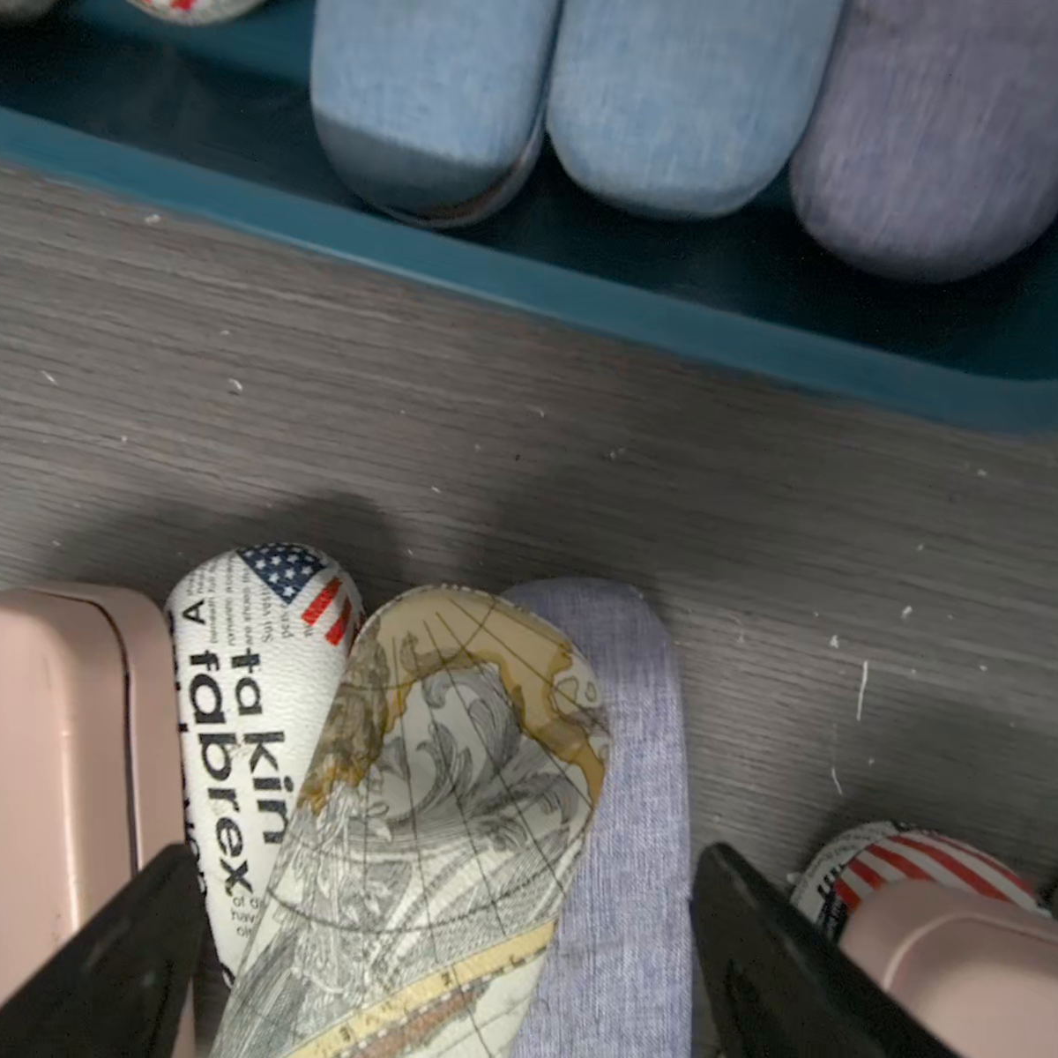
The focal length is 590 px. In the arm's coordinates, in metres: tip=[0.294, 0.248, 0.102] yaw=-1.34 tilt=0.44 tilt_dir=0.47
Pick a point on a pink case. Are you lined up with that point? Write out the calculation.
Pink case: pixel (61, 681)
Spot straight below the gripper: (471, 815)
Offset right in the picture ≈ -0.100 m
Offset up in the picture ≈ 0.016 m
Picture right, in the arm's axes = (cos(yaw), sin(yaw)) = (cos(-1.34), sin(-1.34)) = (0.229, -0.973)
Picture up, in the arm's axes = (-sin(yaw), cos(yaw)) = (0.973, 0.229)
Move = offset right × picture right + offset up × picture up = -0.100 × (0.229, -0.973) + 0.016 × (0.973, 0.229) = (-0.007, 0.101) m
Target = tip + move = (0.294, 0.248) + (-0.007, 0.101) = (0.287, 0.349) m
Distance to move = √((-0.007)² + 0.101²) = 0.101 m
Lined up (within 0.02 m)? 0.101 ≥ 0.02, so no
